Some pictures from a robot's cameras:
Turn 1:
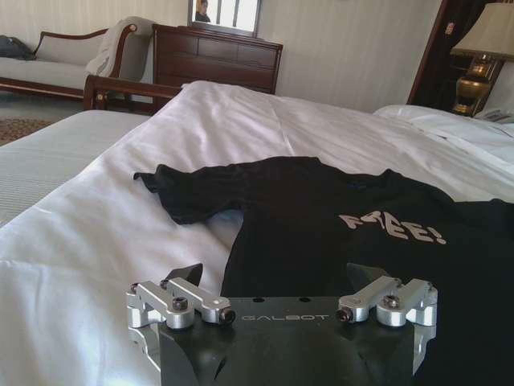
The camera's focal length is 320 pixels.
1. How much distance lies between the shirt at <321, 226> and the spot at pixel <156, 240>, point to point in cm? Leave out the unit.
21.7
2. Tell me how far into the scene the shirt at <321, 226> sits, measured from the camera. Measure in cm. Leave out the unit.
43.7
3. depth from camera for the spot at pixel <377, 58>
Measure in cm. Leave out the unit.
340.7
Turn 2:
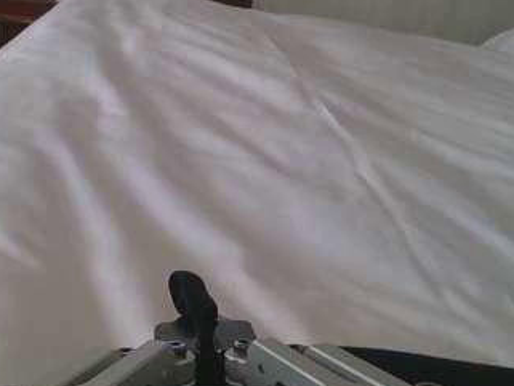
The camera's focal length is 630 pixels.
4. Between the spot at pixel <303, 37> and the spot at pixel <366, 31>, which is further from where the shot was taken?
spot at pixel <366, 31>
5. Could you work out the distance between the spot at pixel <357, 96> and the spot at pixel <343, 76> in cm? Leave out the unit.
13.1
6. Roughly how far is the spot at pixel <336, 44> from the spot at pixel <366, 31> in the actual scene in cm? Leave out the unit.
28.6
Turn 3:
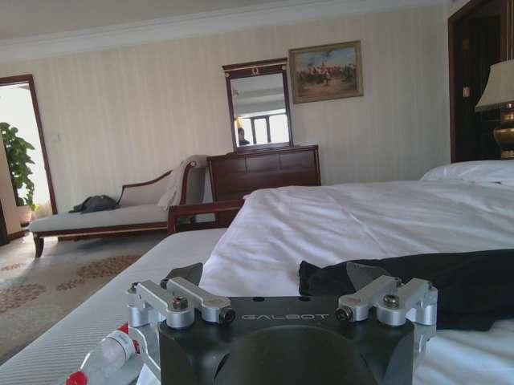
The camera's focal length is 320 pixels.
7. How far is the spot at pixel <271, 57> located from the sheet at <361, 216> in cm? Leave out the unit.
319.1
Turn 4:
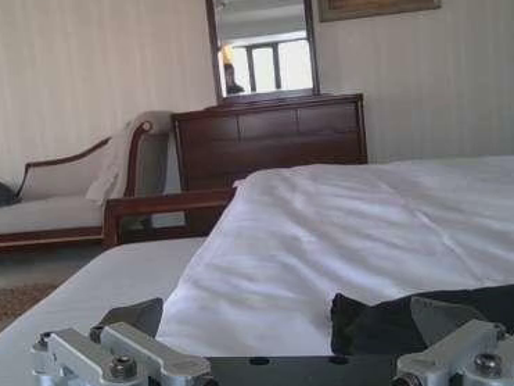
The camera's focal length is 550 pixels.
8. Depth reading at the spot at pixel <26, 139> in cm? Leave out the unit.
391.9
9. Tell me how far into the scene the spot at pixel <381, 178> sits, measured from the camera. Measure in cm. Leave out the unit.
141.8
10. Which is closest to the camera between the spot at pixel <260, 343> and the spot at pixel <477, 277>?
spot at pixel <260, 343>
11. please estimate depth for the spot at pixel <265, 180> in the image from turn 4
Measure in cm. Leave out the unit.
164.3
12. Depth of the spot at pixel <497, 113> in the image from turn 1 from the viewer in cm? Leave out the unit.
207.9
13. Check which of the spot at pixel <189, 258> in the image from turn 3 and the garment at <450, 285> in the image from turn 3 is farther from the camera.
spot at pixel <189, 258> in the image from turn 3
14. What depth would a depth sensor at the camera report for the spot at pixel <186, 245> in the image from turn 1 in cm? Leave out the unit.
34.9
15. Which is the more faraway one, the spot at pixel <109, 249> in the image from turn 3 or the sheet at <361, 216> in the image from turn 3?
spot at pixel <109, 249> in the image from turn 3
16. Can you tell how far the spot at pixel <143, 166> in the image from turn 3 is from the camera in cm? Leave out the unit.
389.1
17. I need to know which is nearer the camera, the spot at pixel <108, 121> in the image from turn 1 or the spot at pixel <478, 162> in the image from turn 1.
spot at pixel <478, 162> in the image from turn 1
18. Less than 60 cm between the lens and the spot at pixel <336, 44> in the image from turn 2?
no
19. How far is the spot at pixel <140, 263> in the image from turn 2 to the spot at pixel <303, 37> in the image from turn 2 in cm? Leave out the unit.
86.6
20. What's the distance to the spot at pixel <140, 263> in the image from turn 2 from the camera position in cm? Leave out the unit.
31.1
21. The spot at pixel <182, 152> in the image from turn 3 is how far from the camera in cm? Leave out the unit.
384.3
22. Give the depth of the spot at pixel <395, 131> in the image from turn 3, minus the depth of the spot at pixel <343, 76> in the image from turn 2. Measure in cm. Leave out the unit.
282.2
